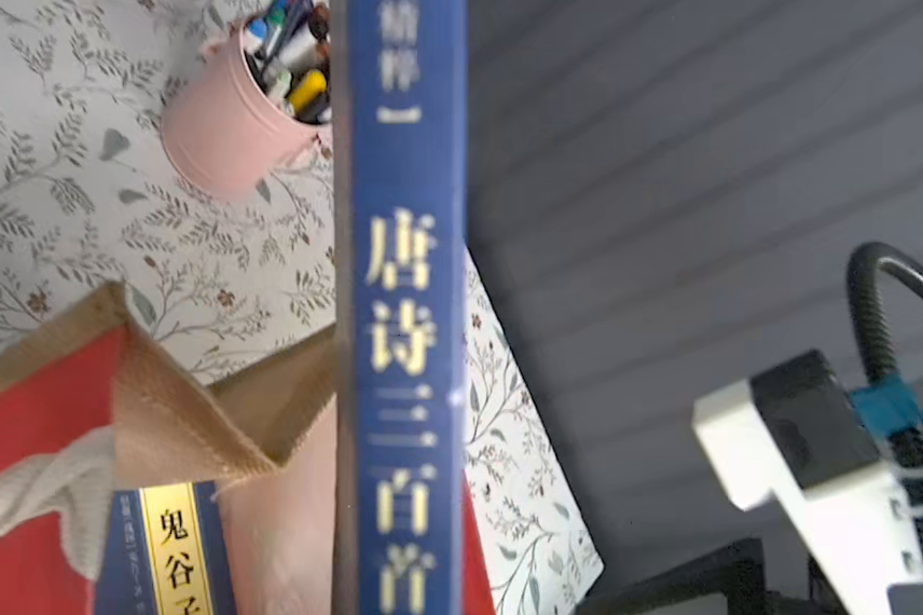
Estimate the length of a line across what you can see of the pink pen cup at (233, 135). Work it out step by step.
Actual span ≈ 8.4 cm
Edges: (184, 88), (270, 170)
Apparent span = sqrt((270 - 184)^2 + (170 - 88)^2) = 119 px
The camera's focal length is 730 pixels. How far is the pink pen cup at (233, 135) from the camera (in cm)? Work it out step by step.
Depth = focal length * actual span / apparent span = 730 * 8.4 / 119 = 51.5 cm
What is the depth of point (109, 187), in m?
0.520
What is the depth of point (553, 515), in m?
0.747
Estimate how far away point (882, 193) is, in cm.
59.0
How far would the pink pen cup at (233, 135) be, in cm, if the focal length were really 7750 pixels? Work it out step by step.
Depth = focal length * actual span / apparent span = 7750 * 8.4 / 119 = 547.1 cm
